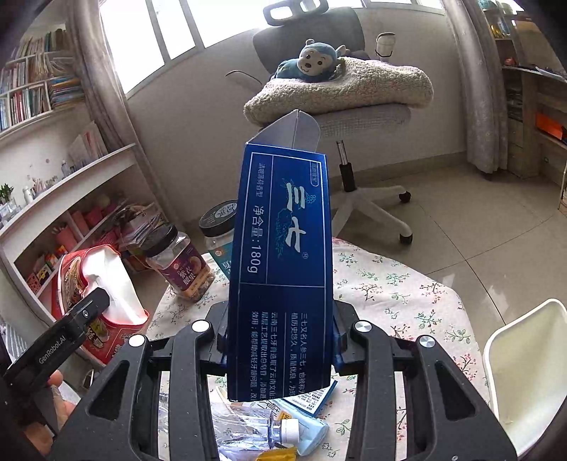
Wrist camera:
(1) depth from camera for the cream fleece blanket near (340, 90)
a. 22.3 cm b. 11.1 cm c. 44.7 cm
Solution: c. 44.7 cm
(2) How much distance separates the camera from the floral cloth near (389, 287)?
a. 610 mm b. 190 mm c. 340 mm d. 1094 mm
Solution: c. 340 mm
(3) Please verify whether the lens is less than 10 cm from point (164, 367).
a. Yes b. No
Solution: a. Yes
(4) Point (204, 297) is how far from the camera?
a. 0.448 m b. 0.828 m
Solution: a. 0.448 m
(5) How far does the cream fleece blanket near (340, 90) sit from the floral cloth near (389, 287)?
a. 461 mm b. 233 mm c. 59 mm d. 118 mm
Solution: a. 461 mm
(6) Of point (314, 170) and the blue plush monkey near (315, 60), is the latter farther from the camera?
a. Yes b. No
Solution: a. Yes
